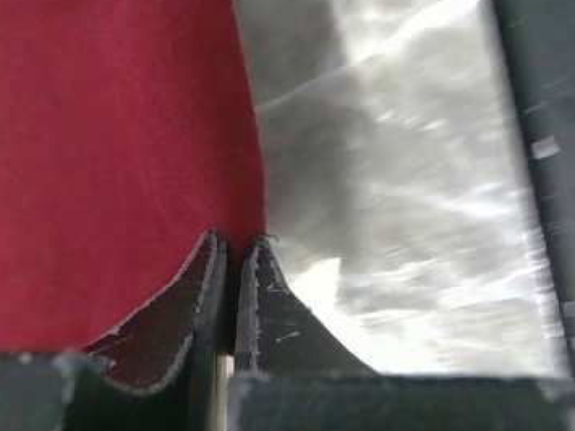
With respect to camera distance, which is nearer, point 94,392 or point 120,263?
point 94,392

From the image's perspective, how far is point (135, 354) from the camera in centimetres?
8.0

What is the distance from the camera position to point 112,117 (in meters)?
0.23

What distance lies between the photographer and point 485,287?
21.6 centimetres

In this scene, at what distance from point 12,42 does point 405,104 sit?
0.514 ft

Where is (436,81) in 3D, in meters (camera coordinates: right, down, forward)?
(0.051, -0.046, 0.215)

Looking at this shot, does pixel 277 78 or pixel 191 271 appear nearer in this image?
pixel 191 271

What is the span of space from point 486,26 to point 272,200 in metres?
0.09

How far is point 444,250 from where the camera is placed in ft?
0.72

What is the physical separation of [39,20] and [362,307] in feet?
0.54

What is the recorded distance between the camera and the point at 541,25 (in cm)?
20.4

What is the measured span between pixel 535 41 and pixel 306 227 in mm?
99

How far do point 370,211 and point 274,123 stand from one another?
0.152 ft

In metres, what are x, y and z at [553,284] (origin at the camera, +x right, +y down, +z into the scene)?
(0.087, 0.022, 0.211)

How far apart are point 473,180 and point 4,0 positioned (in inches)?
7.59

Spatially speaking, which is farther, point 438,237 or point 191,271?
point 438,237

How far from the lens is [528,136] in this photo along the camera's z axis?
20.9 cm

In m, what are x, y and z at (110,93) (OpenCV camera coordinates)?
(-0.067, -0.046, 0.235)

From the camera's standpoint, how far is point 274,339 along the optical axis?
0.284 feet

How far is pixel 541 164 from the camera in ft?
0.68

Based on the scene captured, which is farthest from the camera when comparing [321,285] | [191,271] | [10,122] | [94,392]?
[10,122]

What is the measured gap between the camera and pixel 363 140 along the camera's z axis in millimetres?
222

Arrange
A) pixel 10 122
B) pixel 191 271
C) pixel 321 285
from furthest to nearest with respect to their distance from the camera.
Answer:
1. pixel 10 122
2. pixel 321 285
3. pixel 191 271
